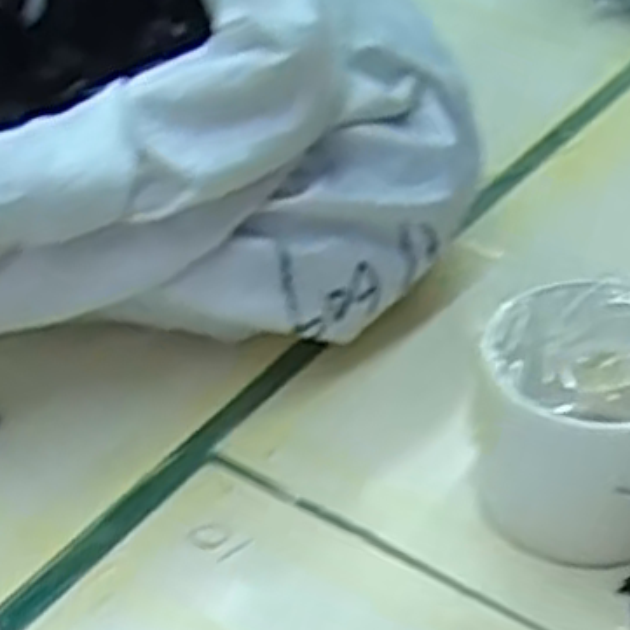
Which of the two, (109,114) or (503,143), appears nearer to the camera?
(109,114)

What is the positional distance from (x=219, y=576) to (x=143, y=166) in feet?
0.507

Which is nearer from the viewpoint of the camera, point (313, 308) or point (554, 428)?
point (554, 428)

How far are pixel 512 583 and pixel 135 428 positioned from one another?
0.179 m

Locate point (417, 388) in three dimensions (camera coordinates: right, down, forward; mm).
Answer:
(46, 33, 505)

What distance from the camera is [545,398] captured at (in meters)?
0.383

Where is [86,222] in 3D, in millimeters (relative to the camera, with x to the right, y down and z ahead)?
(-84, -33, 432)

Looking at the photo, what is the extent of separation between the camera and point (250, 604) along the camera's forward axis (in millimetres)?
416

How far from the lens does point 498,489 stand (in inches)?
16.19

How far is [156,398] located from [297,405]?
0.063 meters

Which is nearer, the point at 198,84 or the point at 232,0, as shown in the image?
the point at 198,84

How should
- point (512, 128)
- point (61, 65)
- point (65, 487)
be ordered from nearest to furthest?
point (65, 487) < point (61, 65) < point (512, 128)

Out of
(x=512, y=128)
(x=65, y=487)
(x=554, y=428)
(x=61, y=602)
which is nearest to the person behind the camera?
(x=554, y=428)

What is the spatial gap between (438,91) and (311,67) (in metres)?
0.094

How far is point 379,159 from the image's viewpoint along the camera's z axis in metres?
0.494

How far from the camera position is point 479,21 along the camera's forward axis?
0.774m

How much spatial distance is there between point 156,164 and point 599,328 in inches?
6.79

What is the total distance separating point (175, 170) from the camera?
0.423 meters

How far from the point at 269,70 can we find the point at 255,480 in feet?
0.528

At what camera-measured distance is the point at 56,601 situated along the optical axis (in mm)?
423

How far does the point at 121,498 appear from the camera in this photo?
1.531ft

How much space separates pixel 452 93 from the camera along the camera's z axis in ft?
1.712

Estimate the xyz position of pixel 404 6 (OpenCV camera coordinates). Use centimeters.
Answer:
(4.3, -14.6, 55.7)
